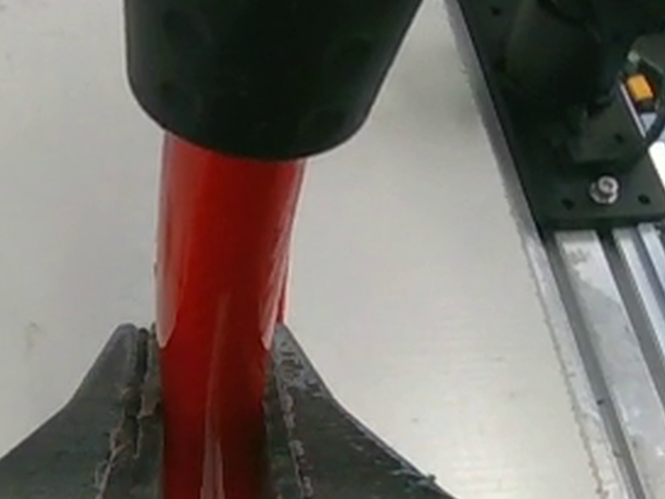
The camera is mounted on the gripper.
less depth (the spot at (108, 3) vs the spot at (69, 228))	spot at (69, 228)
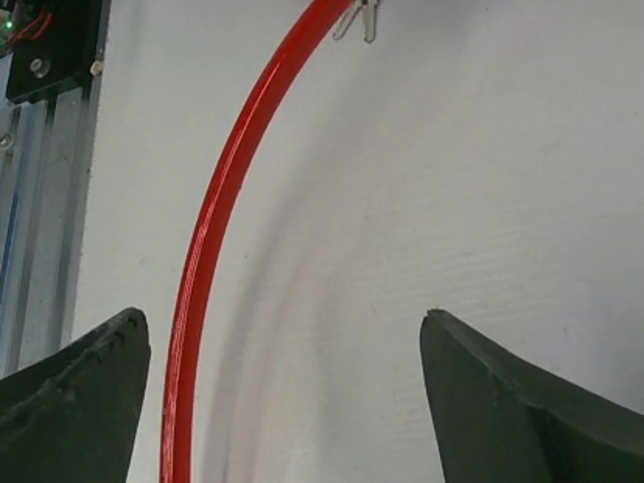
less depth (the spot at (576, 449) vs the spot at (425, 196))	spot at (576, 449)
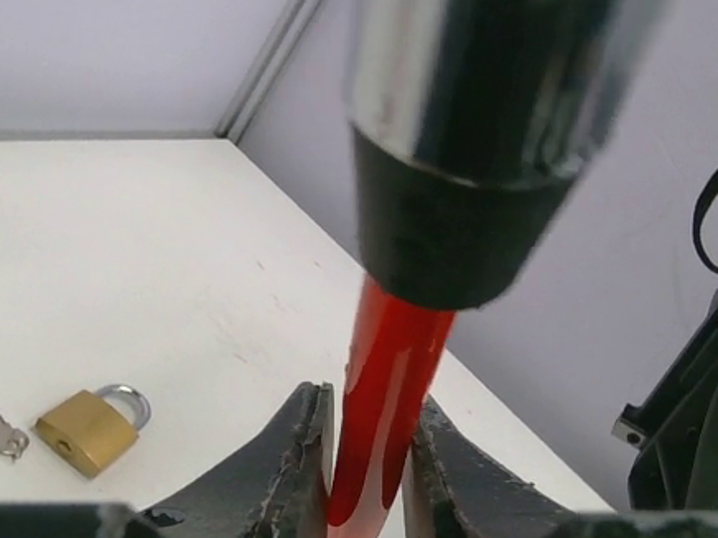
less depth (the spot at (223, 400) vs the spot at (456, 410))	spot at (223, 400)
